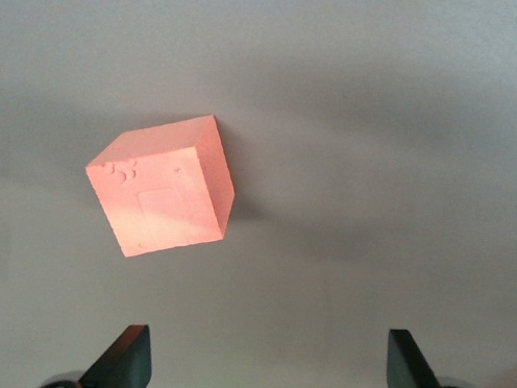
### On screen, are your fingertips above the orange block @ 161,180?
no

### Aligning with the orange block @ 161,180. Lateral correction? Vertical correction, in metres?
0.063 left, 0.066 up

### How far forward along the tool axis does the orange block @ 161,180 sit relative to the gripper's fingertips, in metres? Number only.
0.061

